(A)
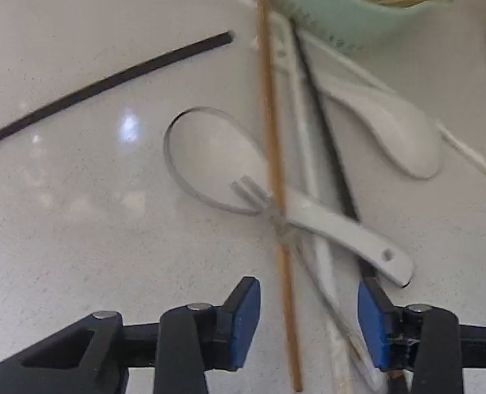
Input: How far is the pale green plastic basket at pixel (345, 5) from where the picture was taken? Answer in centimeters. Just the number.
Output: 21.5
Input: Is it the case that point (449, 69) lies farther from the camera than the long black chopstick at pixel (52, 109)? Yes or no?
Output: Yes.
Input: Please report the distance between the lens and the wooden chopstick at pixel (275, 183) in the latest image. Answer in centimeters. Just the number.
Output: 21.0
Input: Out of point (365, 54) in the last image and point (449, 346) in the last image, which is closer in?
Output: point (449, 346) in the last image
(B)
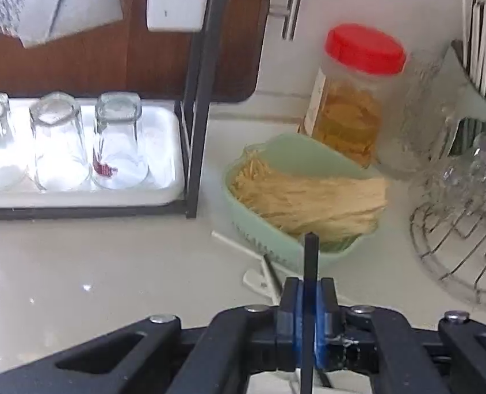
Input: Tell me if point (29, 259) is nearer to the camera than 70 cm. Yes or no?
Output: Yes.
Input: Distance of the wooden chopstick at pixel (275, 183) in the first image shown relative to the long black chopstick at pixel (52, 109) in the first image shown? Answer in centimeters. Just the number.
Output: 13.2
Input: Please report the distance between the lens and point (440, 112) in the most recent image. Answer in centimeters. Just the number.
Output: 44.5
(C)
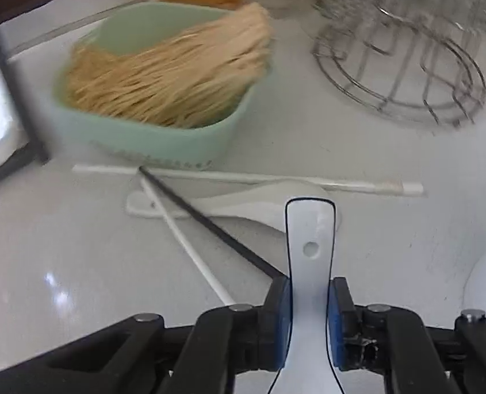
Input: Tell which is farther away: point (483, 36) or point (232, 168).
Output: point (483, 36)
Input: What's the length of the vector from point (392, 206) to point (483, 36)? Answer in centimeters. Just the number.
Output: 30.0
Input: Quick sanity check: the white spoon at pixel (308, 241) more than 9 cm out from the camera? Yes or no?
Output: Yes.
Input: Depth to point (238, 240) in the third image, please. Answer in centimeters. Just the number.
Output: 26.6
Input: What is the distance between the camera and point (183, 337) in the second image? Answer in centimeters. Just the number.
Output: 9.7
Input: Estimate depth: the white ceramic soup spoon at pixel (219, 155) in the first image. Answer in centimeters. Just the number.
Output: 21.7
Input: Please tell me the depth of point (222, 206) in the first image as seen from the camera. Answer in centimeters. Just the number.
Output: 21.0
